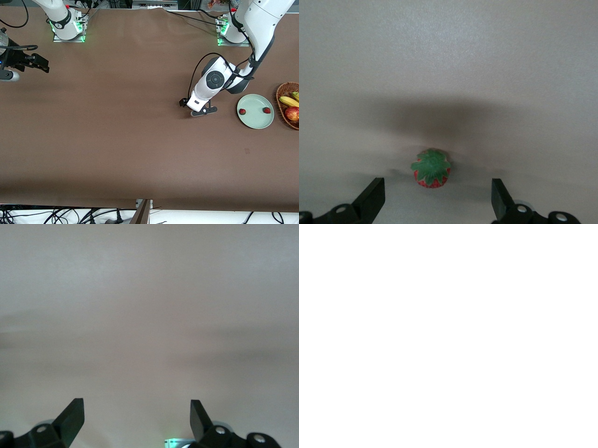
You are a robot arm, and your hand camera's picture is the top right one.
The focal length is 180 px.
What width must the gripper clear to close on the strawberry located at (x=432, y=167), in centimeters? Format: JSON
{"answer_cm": 3.0}
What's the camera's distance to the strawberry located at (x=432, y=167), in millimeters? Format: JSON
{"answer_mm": 143}
